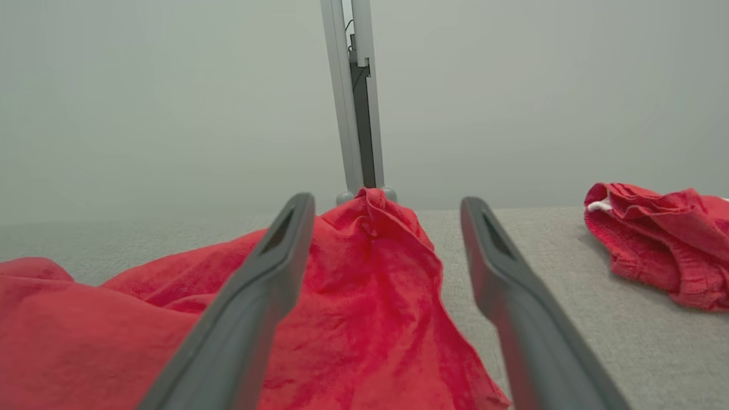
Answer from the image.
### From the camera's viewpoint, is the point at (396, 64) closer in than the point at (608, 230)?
No

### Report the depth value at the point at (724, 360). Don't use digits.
Twenty centimetres

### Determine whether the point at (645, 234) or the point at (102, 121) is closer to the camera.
The point at (645, 234)

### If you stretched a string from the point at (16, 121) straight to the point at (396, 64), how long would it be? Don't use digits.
Eighty-three centimetres

